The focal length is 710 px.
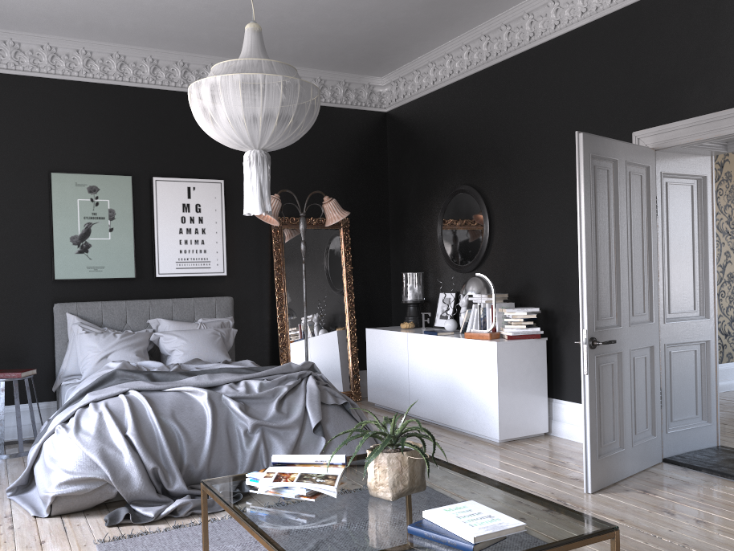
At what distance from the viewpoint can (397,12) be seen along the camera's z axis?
21.7 ft

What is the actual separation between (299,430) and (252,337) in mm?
3000

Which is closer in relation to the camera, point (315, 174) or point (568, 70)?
point (568, 70)

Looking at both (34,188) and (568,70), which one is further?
(34,188)

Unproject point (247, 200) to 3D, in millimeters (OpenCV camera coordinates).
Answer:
(-711, -447, 4273)

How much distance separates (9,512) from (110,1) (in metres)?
4.22

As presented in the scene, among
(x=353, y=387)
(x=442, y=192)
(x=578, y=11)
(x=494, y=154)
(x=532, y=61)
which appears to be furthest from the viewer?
(x=353, y=387)

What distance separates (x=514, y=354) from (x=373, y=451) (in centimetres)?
351

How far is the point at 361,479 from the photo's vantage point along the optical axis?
124 inches

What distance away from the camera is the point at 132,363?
6270 mm

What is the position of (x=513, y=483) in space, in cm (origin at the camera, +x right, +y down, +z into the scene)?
(102, 145, 493)

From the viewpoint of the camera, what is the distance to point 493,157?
706 cm

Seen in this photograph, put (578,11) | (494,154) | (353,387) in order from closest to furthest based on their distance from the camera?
(578,11)
(494,154)
(353,387)

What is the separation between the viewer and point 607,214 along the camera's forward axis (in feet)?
15.9

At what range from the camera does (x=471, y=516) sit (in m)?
2.45

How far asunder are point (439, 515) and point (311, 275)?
19.6 feet

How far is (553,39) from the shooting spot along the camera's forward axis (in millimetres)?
6273

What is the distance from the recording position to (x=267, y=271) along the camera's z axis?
8172 mm

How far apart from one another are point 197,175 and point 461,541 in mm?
6238

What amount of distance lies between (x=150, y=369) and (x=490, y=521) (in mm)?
4499

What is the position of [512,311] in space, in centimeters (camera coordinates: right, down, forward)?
(128, 31, 624)

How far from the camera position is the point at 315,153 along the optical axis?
27.8ft

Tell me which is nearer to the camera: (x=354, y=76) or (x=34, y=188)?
(x=34, y=188)
